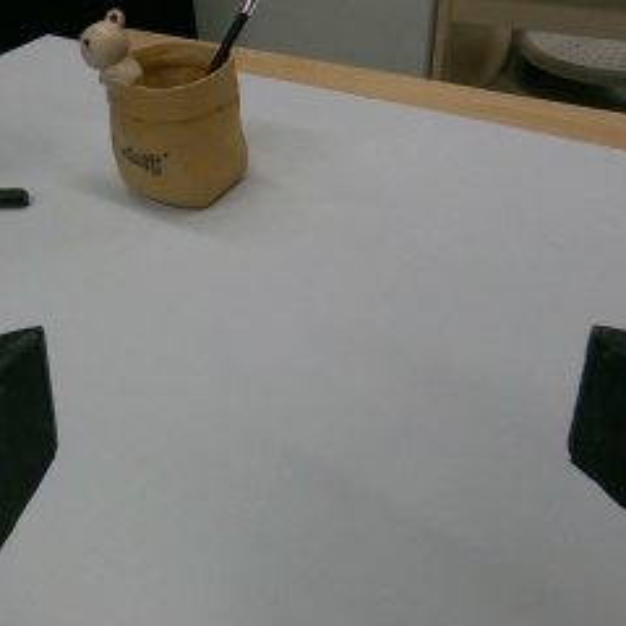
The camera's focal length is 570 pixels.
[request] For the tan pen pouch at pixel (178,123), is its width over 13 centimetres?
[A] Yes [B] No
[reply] B
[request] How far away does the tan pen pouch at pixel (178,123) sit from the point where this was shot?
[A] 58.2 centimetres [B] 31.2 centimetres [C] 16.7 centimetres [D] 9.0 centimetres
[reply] B
